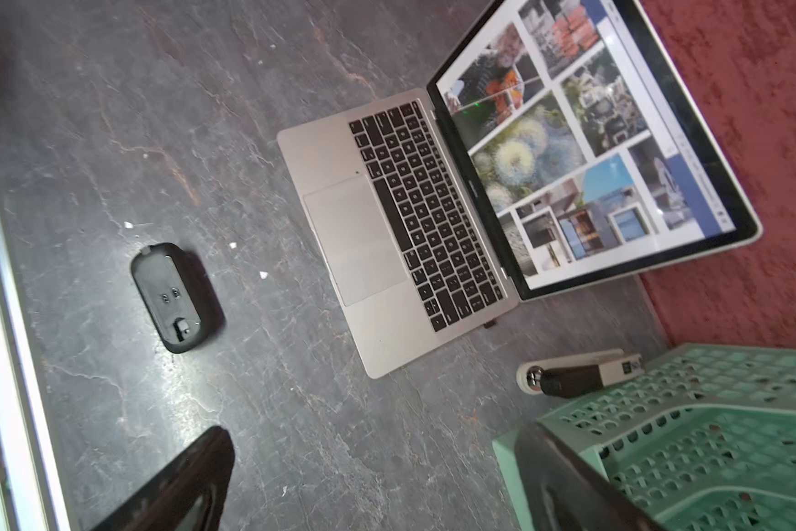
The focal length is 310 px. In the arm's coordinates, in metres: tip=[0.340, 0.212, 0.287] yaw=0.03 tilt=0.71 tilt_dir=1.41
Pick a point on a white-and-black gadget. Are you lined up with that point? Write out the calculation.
White-and-black gadget: at (578, 373)
Spot straight below the gripper: (335, 371)
Offset right in the picture ≈ 0.262 m
Offset up in the picture ≈ 0.000 m
Picture right, in the arm's axes = (cos(yaw), sin(yaw)) = (cos(0.03), sin(0.03)) = (1.000, 0.030)
Picture up, in the arm's axes = (-sin(yaw), cos(yaw)) = (-0.030, 1.000)
Move = offset right · picture right + offset up · picture up = 0.262 · (1.000, 0.030) + 0.000 · (-0.030, 1.000) = (0.262, 0.008) m
New position = tip + move = (0.340, 0.212) + (0.262, 0.008) = (0.602, 0.220) m
Distance to move = √(0.262² + 0.008²) = 0.262 m
Lined up (within 0.02 m)? 0.262 ≥ 0.02, so no
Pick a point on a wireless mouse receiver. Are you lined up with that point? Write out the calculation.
Wireless mouse receiver: at (489, 325)
Spot straight below the gripper: (335, 371)
Offset right in the picture ≈ 0.190 m
Offset up in the picture ≈ 0.050 m
Picture right, in the arm's axes = (cos(yaw), sin(yaw)) = (cos(0.03), sin(0.03)) = (1.000, 0.030)
Picture up, in the arm's axes = (-sin(yaw), cos(yaw)) = (-0.030, 1.000)
Move = offset right · picture right + offset up · picture up = 0.190 · (1.000, 0.030) + 0.050 · (-0.030, 1.000) = (0.189, 0.056) m
New position = tip + move = (0.340, 0.212) + (0.189, 0.056) = (0.529, 0.268) m
Distance to move = √(0.189² + 0.056²) = 0.197 m
Lined up (within 0.02 m)? 0.197 ≥ 0.02, so no
